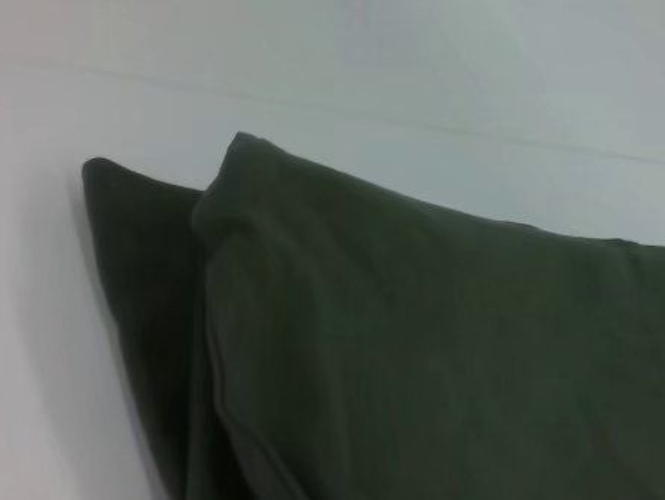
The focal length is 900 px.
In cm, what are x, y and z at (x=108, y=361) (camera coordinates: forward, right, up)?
(25.6, -6.4, -3.2)

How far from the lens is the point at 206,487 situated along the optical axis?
0.235 metres

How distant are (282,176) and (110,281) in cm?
7.9

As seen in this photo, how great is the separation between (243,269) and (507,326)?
12.1cm

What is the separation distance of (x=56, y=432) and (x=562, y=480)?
166 mm

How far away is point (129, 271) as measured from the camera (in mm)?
281

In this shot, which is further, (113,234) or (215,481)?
(113,234)

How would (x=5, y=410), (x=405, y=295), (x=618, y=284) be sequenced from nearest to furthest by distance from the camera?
(x=5, y=410)
(x=405, y=295)
(x=618, y=284)

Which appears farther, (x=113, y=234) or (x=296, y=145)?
(x=296, y=145)

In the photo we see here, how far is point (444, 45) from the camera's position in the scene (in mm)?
544

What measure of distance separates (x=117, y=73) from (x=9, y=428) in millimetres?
181

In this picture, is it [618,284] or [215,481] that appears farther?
[618,284]

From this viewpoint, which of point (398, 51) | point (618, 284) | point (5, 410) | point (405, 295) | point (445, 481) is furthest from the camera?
point (398, 51)

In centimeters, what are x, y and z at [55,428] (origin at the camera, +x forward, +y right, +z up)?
(23.2, -7.1, -4.6)

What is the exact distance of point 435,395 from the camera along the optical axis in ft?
0.990

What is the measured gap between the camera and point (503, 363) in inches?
13.20

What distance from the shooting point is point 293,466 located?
0.247 m

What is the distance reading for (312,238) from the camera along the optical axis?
1.037 ft

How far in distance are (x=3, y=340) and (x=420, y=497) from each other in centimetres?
12.6

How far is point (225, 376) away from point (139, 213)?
0.073 meters

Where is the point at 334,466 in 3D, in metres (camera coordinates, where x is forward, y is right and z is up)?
(0.255, 0.001, -0.062)

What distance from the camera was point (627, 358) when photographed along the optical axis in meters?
0.376

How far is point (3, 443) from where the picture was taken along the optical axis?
0.222 meters
